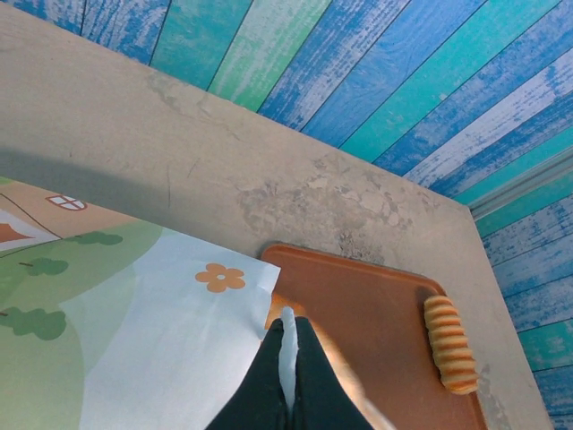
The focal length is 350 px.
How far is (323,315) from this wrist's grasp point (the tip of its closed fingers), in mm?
384

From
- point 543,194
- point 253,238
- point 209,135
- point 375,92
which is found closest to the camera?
point 253,238

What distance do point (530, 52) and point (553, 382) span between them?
2.063 ft

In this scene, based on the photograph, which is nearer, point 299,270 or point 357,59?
point 299,270

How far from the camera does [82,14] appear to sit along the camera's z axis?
46.9 centimetres

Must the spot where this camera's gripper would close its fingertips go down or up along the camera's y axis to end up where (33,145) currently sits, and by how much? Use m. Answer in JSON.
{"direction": "up", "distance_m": 0.107}

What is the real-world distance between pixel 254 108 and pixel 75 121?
29.7 cm

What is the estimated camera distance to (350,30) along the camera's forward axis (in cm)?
51.8

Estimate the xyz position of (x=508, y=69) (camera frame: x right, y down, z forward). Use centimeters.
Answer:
(37.5, -24.9, 58.9)

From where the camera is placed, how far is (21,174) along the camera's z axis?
0.347m

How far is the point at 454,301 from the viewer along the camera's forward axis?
65.0 centimetres

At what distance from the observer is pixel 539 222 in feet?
2.608

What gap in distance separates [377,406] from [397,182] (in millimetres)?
455

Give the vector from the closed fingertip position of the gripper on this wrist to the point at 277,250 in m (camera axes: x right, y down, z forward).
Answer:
(-0.014, 0.014, 0.378)

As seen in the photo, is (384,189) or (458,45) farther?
(384,189)

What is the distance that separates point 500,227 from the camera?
867 mm

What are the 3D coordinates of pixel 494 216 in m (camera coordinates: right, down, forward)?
(0.529, 0.002, 0.889)

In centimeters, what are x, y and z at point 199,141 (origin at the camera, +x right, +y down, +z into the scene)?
(-12.6, -10.4, 49.7)

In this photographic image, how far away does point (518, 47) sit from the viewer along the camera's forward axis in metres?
0.555

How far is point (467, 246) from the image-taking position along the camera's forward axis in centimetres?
78.3

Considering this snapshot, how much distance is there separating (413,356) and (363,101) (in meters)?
0.431

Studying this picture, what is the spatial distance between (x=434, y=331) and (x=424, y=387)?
0.085m

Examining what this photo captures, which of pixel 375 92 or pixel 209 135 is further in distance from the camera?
pixel 375 92

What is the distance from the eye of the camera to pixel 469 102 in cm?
64.2

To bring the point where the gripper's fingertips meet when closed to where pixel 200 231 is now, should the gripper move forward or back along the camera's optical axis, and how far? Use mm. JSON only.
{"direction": "forward", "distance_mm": 332}

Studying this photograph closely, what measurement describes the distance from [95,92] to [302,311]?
38.4 cm

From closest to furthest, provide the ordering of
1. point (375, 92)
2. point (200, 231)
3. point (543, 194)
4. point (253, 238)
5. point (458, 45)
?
point (200, 231), point (253, 238), point (458, 45), point (375, 92), point (543, 194)
